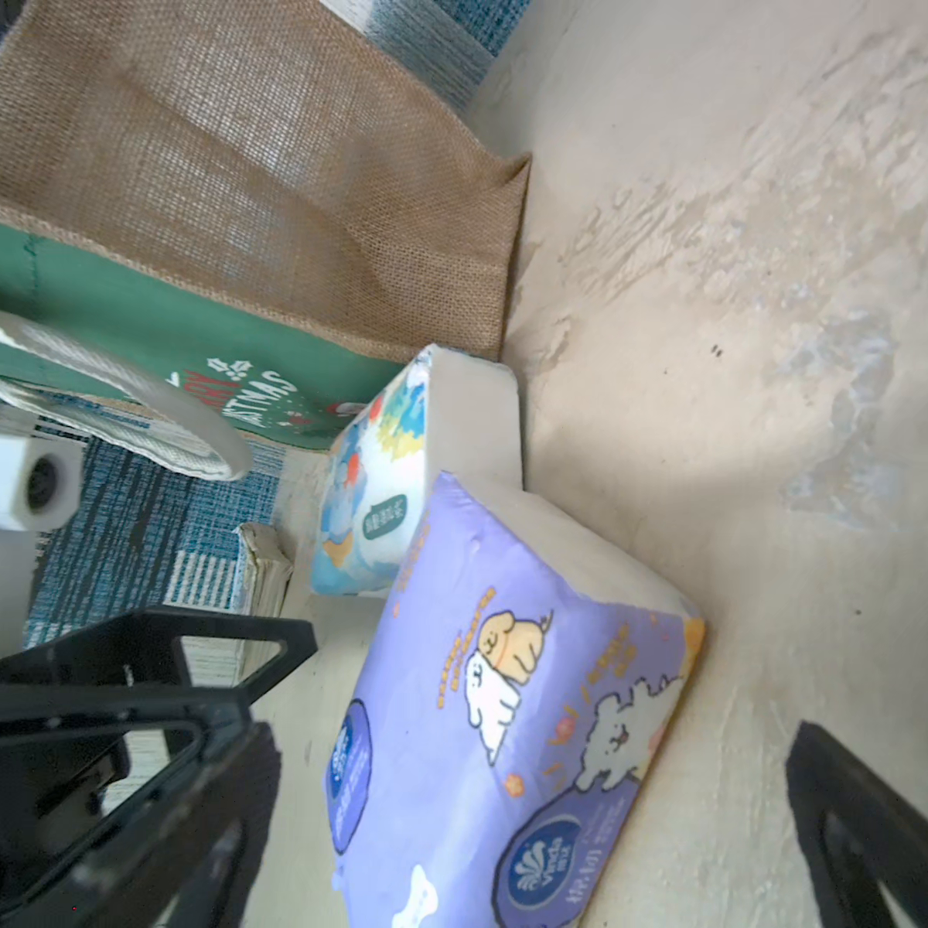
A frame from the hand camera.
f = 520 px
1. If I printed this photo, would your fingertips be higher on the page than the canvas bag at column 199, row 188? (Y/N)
N
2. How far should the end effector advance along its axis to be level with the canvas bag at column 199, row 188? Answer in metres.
about 0.202 m
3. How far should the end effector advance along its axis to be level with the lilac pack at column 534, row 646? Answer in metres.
about 0.037 m
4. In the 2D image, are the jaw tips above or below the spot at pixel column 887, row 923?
above
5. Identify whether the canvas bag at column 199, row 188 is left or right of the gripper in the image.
left
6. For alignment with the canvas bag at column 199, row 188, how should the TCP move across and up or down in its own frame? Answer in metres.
0.156 m left, then 0.085 m up
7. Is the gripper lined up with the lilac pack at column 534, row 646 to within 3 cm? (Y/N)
Y
